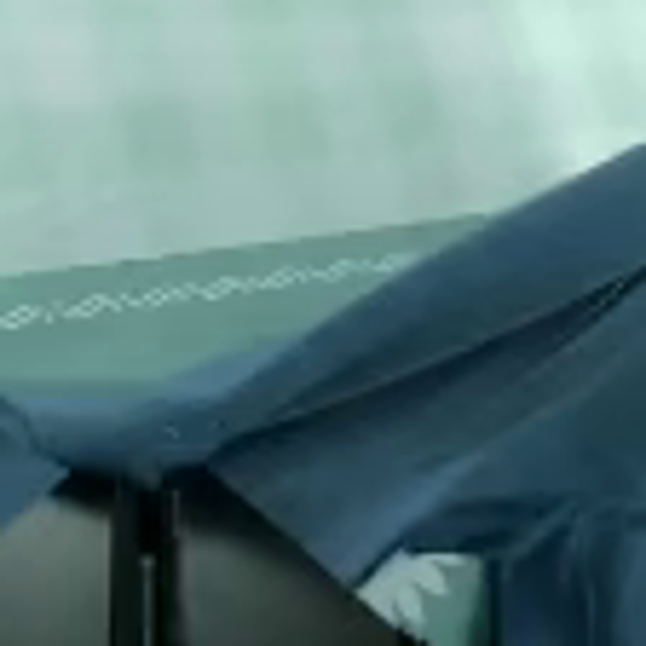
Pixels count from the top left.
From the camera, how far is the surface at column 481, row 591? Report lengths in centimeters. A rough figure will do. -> 67 cm
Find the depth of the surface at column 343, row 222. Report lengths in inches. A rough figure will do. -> 27 in
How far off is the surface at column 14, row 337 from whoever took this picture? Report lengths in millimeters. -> 576 mm
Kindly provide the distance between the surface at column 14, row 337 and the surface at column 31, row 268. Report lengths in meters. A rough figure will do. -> 0.03 m
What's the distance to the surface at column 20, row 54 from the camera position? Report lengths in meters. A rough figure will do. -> 0.61 m
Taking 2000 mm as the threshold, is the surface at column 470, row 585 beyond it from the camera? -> no
